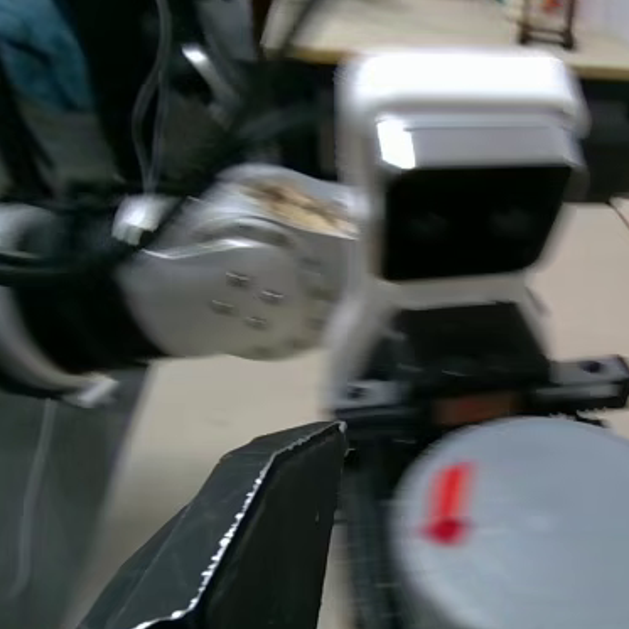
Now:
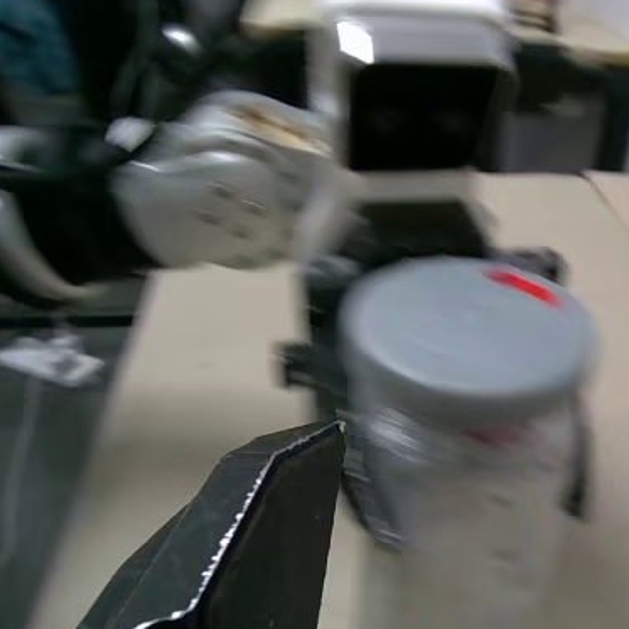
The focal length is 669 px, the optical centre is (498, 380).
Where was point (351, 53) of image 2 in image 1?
[388, 160]
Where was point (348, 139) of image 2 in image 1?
[383, 245]
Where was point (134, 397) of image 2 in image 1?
[141, 464]
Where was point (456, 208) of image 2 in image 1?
[509, 310]
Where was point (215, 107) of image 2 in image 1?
[231, 185]
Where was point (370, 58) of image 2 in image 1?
[411, 163]
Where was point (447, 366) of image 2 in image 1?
[519, 585]
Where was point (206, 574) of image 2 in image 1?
on the gripper
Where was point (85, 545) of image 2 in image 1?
out of view
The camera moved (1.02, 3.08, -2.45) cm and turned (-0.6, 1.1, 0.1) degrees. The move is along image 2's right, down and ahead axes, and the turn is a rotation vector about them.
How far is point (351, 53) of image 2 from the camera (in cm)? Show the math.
Same point in image 1: (388, 160)
Lens distortion: small
Without the rotation = (388, 160) rotated by (0.6, -1.1, -0.1) degrees = (374, 152)
Parallax in y = 152 − 53 = 99 px
Pixels from centre = 152 − 380 = -228 px
Depth = (focal length × move down − pixels from centre × move ahead) ÷ parallax = (669 × 3.08 − (-228) × (-2.45)) ÷ 99 = (2060.52 − 558.6) ÷ 99 = 1501.92 ÷ 99 = 15.2 cm
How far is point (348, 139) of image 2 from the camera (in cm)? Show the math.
Same point in image 1: (383, 245)
Lens distortion: small
Without the rotation = (383, 245) rotated by (0.6, -1.1, -0.1) degrees = (369, 237)
Parallax in y = 237 − 139 = 98 px
Pixels from centre = 237 − 380 = -143 px
Depth = (focal length × move down − pixels from centre × move ahead) ÷ parallax = (669 × 3.08 − (-143) × (-2.45)) ÷ 98 = (2060.52 − 350.35) ÷ 98 = 1710.17 ÷ 98 = 17.5 cm
